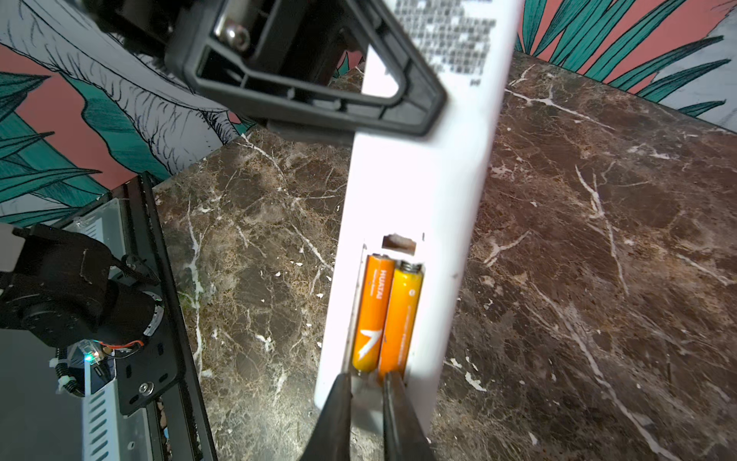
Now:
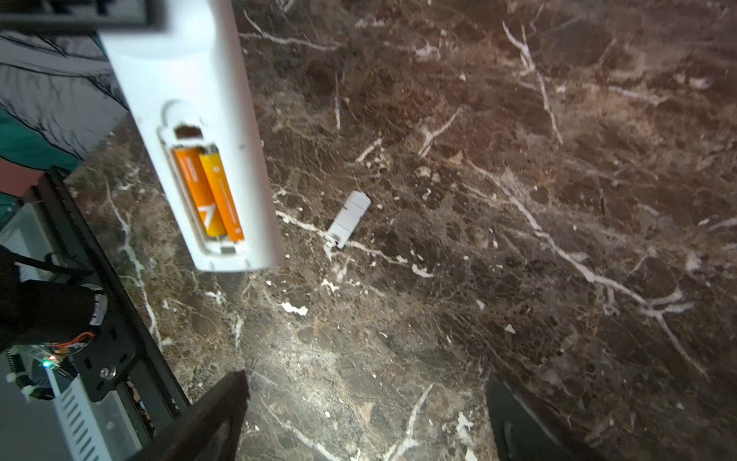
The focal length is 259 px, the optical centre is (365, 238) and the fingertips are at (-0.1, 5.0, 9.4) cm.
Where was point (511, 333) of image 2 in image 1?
out of view
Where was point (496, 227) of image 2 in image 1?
[556, 360]
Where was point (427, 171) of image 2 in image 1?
[491, 281]
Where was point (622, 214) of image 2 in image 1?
[689, 388]
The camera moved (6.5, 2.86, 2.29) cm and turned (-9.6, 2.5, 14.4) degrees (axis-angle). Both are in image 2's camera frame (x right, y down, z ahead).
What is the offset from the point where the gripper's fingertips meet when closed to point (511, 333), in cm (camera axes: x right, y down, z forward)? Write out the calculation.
In image 1: out of view, so can't triangulate
Estimated depth ≈ 21.6 cm
Right of the camera ≈ 12.3 cm
Down from the camera ≈ 7.4 cm
From the fingertips = (right, down, depth) - fingertips = (12.3, 7.4, 21.6) - (-0.1, 5.0, 9.4) = (12.4, 2.4, 12.2) cm
Between the fingers? no
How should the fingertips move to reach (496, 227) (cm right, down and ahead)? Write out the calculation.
In image 1: (556, 360)
Lens distortion: small
Corrected for the turn = (556, 360) rotated by (9.6, -2.5, -14.4) degrees = (548, 263)
Disparity in x = 548 - 496 = 52 px
Pixels from centre = 548 - 365 = 183 px
Depth = (focal length * move right - pixels from centre * move ahead) / disparity = (259 * 6.5 - 183 * 2.29) / 52 = (1683.5 - 419.07) / 52 = 1264.43 / 52 = 24.3 cm
Right of the camera = (x - centre x) * depth / focal length = (496 - 365) * 24.3 / 259 = 12.3 cm
Down from the camera = (y - centre y) * depth / focal length = (227 - 238) * 24.3 / 259 = -1.0 cm
From the fingertips = (right, down, depth) - fingertips = (12.3, -1.0, 24.3) - (-0.1, 5.0, 9.4) = (12.4, -6.0, 14.9) cm
Between the fingers? no
